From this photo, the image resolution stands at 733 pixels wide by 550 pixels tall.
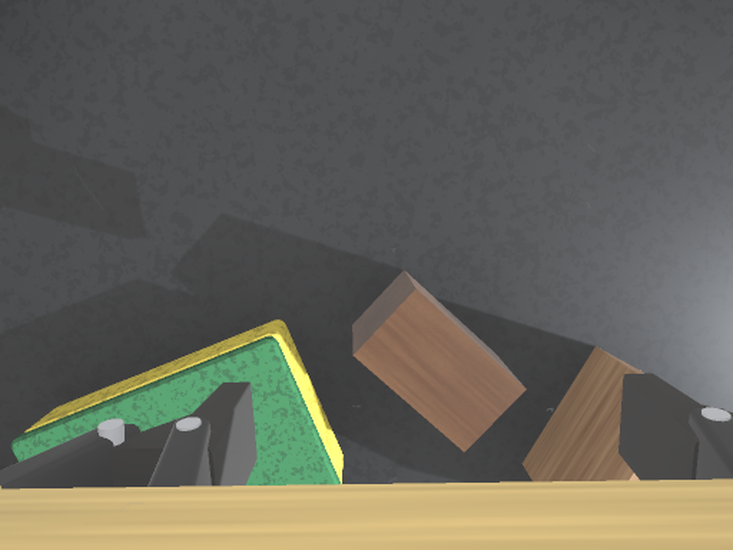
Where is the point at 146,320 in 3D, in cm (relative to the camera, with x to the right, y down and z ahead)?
(-8.1, 1.7, 20.3)

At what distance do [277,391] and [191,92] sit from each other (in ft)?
0.350

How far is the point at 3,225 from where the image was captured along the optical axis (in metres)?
0.196

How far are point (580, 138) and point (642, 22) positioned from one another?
0.044 meters

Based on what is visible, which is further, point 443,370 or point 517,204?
point 517,204

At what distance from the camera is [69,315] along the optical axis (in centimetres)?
20.2

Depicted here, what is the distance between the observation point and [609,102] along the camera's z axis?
0.195 m

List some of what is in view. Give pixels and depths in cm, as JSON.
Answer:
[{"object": "block", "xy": [434, 361], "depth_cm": 17.1}]

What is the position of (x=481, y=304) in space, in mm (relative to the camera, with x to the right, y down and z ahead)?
(43, 11, 206)

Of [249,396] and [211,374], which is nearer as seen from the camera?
[249,396]

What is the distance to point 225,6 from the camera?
0.186m

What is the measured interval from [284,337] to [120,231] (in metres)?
0.070

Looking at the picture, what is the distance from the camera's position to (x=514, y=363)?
21.0cm

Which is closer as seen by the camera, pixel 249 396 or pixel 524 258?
pixel 249 396

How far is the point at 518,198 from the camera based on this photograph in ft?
0.656

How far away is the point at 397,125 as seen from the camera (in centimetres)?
19.4

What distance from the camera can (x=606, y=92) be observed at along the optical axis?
0.195 metres

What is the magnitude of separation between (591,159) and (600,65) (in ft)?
0.107
